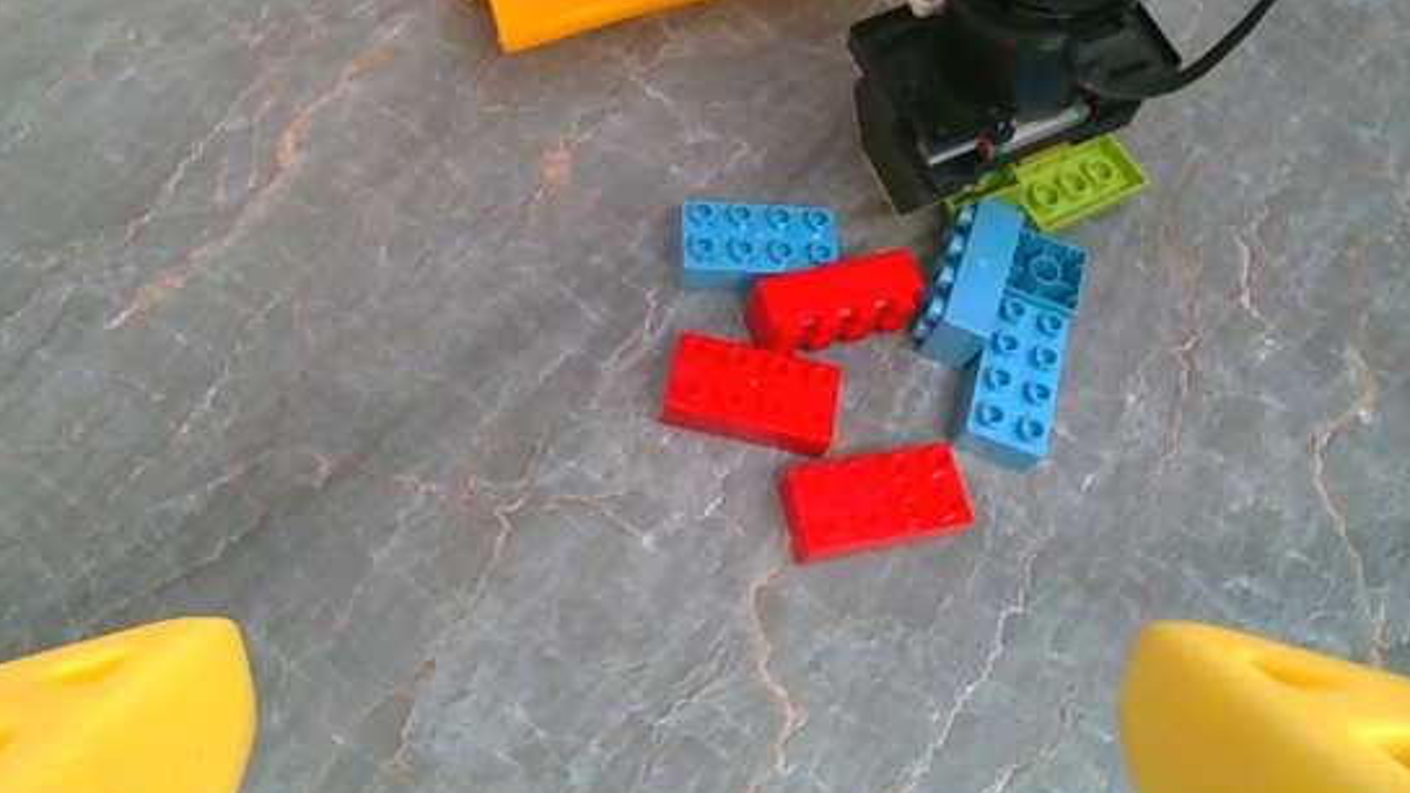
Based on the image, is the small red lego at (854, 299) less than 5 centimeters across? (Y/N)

Y

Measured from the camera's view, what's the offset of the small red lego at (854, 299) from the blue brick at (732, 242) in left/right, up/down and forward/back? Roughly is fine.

5 centimeters right, then 2 centimeters down, then 2 centimeters back

